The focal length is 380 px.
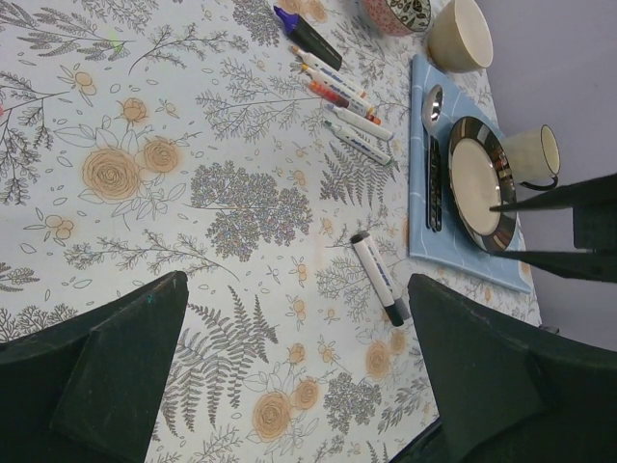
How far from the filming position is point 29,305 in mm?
233

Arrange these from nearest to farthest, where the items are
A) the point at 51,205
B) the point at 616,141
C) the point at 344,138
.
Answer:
the point at 51,205 → the point at 344,138 → the point at 616,141

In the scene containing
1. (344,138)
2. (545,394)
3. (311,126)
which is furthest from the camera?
(344,138)

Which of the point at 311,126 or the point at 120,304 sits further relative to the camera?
the point at 311,126

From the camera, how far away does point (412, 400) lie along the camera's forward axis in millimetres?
452

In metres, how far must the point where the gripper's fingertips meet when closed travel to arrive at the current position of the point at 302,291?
0.224

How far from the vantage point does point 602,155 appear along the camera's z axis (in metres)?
0.666

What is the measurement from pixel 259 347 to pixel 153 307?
22.8cm

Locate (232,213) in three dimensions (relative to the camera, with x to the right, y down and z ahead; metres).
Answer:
(-0.060, -0.019, 0.334)

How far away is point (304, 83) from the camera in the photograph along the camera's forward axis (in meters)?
0.414

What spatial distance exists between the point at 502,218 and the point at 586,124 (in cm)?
24.7

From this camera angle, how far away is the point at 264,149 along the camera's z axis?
1.204ft

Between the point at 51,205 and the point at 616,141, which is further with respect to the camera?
the point at 616,141

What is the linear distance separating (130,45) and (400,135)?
350 mm

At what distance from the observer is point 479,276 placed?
57.5 cm

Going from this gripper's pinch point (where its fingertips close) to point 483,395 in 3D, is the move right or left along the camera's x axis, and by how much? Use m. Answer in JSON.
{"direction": "right", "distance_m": 0.045}

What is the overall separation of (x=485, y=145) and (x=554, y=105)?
20.5cm

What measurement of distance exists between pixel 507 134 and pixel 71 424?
0.880m

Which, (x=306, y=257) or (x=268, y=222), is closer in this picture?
(x=268, y=222)

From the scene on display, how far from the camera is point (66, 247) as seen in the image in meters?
0.250

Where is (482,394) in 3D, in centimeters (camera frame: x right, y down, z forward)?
(4.4, 3.9, 9.0)

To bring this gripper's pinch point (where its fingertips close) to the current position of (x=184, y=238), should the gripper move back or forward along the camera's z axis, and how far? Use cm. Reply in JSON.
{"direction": "forward", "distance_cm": 15.3}

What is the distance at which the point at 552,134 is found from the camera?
2.180ft

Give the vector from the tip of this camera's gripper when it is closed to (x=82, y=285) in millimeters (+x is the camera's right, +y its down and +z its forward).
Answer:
(-146, 16, 103)

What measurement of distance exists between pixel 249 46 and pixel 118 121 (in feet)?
0.527

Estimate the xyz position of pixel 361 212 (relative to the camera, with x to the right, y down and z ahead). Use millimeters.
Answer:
(70, -26, 442)

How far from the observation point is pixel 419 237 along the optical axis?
1.634 feet
